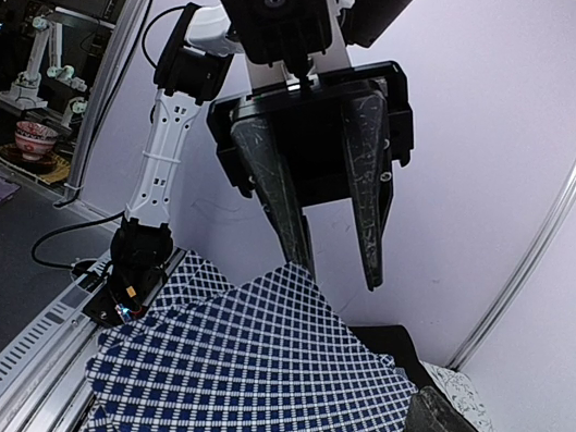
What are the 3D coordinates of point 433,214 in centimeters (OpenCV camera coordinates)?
(30.8, -0.3, 74.5)

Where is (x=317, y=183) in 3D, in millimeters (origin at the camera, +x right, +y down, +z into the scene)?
(15, -17, 189)

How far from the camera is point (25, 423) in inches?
11.60

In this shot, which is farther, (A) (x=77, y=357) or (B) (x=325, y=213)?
(B) (x=325, y=213)

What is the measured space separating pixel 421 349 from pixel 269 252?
46.1cm

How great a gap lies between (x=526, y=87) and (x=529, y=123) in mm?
79

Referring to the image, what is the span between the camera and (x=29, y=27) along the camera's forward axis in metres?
3.104

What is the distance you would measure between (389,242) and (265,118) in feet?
2.142

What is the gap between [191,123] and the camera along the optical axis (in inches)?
19.73

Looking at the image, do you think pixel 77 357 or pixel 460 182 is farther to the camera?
pixel 460 182

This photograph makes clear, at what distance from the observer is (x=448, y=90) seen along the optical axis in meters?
0.663

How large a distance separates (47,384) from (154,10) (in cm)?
66.7

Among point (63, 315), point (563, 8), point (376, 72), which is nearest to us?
point (376, 72)

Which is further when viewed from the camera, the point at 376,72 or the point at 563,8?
the point at 563,8

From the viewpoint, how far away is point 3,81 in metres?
2.619

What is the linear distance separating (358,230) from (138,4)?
2.313ft

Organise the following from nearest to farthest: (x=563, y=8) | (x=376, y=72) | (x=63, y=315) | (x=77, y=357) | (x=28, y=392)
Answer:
1. (x=376, y=72)
2. (x=28, y=392)
3. (x=77, y=357)
4. (x=63, y=315)
5. (x=563, y=8)

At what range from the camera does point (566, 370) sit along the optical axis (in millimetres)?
528

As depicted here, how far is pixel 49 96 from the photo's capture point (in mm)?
1098

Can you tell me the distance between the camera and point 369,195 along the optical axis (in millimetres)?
141

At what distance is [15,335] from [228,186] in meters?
0.486

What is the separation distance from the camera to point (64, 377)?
1.240 ft

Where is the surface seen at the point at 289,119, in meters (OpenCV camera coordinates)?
(0.000, -0.044, 0.166)
